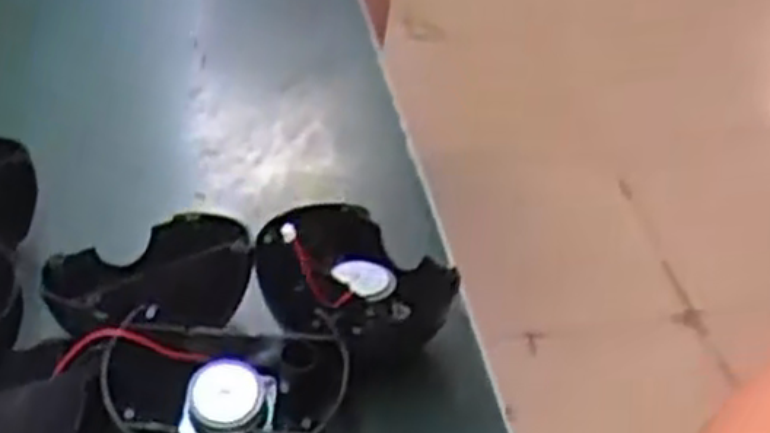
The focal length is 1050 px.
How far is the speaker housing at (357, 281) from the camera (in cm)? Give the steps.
Endpoints: (256, 278), (459, 278)
Actual span ≈ 13.1 cm
Span in the image = 459 - 256 = 203 px
Distance = focal length · actual span / span in the image = 1050 · 13.1 / 203 = 67.8 cm
